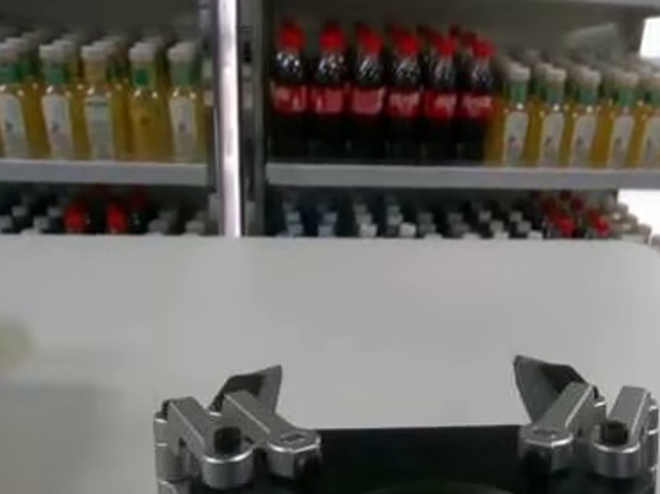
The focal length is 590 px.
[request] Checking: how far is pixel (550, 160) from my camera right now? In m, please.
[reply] 1.150 m
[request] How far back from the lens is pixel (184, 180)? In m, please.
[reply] 1.116 m
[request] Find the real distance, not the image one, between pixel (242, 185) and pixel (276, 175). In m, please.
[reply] 0.097 m
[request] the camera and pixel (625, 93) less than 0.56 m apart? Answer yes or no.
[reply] no
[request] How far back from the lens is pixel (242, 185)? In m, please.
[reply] 1.035 m
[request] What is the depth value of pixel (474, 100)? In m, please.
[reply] 1.104 m
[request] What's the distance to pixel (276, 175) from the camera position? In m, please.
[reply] 1.113 m
